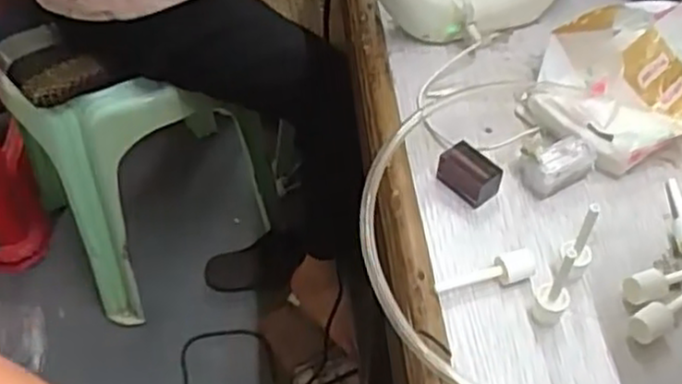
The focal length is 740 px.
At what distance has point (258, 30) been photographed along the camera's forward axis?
3.033 ft

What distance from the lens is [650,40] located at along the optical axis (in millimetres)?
522

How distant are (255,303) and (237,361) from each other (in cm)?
10.2

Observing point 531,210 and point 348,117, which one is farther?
point 348,117

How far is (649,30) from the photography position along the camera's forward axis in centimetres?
52.2

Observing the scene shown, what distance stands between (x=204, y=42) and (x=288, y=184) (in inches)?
21.01

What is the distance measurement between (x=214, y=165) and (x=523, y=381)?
1150mm

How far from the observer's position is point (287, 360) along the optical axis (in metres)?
1.18

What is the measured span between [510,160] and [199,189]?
1.02 m

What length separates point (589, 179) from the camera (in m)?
0.52

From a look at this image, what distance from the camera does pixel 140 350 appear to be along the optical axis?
123.1cm

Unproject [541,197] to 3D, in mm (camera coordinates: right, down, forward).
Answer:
(138, 4, 502)

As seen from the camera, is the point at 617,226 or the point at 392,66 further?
the point at 392,66

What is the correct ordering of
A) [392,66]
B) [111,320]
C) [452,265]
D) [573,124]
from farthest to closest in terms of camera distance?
1. [111,320]
2. [392,66]
3. [573,124]
4. [452,265]

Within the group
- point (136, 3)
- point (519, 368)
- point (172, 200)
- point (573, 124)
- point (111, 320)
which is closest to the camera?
point (519, 368)

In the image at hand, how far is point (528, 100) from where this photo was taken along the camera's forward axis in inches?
21.60

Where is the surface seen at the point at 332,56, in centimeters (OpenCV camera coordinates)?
(-1.0, -15.9, 87.9)

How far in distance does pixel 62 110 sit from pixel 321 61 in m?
0.35

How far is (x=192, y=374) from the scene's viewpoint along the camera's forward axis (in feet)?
3.96

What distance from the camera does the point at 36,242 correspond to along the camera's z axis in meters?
1.30

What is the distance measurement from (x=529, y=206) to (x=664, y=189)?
97mm

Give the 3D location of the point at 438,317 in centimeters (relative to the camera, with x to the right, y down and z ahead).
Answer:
(5.8, 7.4, 43.9)
